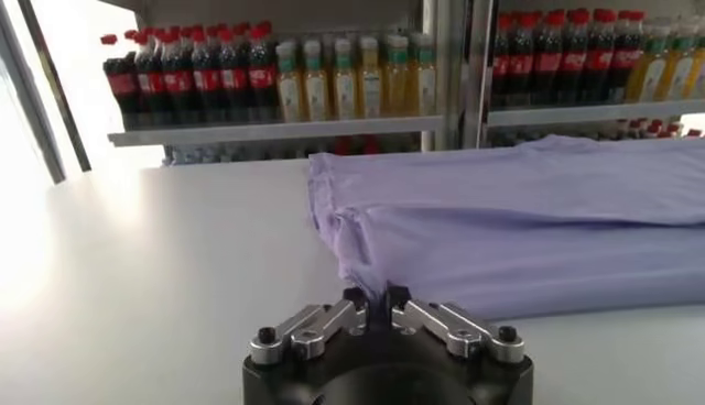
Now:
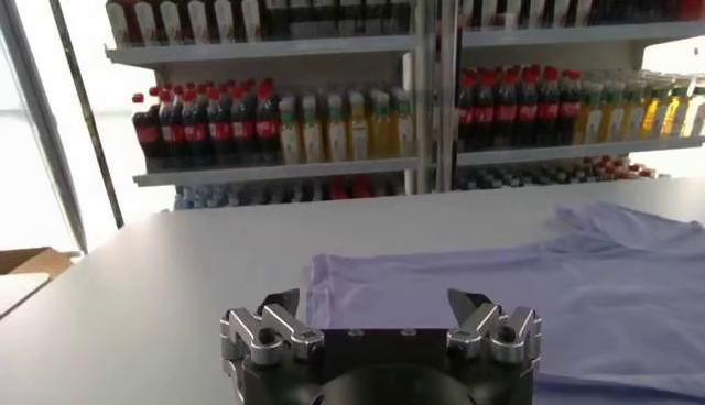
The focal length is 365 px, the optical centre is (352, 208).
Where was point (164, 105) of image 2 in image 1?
[141, 48]
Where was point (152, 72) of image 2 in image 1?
[132, 13]
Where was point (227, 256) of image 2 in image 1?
[181, 231]
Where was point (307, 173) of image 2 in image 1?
[311, 133]
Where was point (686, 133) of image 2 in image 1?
out of view
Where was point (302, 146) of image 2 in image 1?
[304, 101]
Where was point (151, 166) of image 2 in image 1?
[128, 123]
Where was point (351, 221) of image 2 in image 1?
[364, 184]
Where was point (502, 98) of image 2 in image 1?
[545, 44]
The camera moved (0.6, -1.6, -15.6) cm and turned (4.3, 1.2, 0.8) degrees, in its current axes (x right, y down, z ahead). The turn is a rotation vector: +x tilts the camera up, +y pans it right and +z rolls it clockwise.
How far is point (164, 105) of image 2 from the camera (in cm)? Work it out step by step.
Match in image 1: (141, 48)
Lens distortion: small
Corrected for the turn = (141, 48) rotated by (-4.3, -1.2, -0.8) degrees = (135, 81)
Shift in x = 135 - 164 = -29 px
Pixels from centre = 135 - 352 = -217 px
Depth = (focal length · move right - pixels from centre · move ahead) / shift = (365 · 0.6 - (-217) · (-15.6)) / (-29) = (219 - 3385.2) / (-29) = -3166.2 / (-29) = 109.2 cm
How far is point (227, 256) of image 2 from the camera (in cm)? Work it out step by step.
Match in image 1: (181, 231)
Lens distortion: small
Corrected for the turn = (181, 231) rotated by (-4.3, -1.2, -0.8) degrees = (171, 262)
Shift in x = 171 - 227 = -56 px
Pixels from centre = 171 - 352 = -181 px
Depth = (focal length · move right - pixels from centre · move ahead) / shift = (365 · 0.6 - (-181) · (-15.6)) / (-56) = (219 - 2823.6) / (-56) = -2604.6 / (-56) = 46.5 cm
